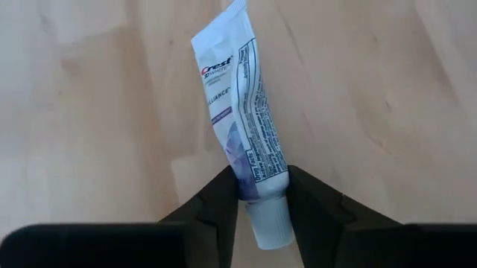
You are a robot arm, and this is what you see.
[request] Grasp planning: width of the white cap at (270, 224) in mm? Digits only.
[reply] 14
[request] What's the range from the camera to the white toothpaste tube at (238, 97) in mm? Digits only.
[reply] 90
